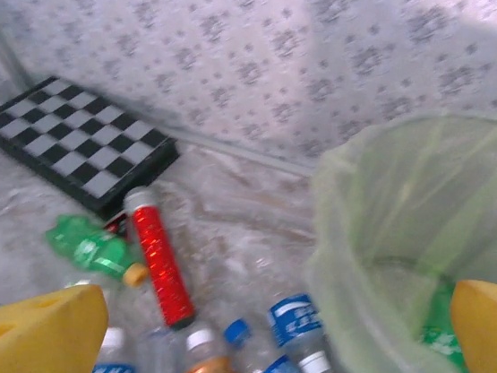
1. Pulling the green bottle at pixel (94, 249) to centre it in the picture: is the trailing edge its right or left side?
Left.
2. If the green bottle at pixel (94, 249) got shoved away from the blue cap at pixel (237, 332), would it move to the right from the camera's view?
No.
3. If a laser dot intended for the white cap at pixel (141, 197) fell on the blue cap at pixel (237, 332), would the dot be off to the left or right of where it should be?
Right.
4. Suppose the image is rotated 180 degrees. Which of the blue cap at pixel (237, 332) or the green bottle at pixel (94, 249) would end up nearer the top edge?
The blue cap.
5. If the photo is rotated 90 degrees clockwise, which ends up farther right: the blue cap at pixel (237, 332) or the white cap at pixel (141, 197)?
The white cap.
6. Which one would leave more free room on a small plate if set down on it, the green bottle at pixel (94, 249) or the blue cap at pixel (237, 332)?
The blue cap.
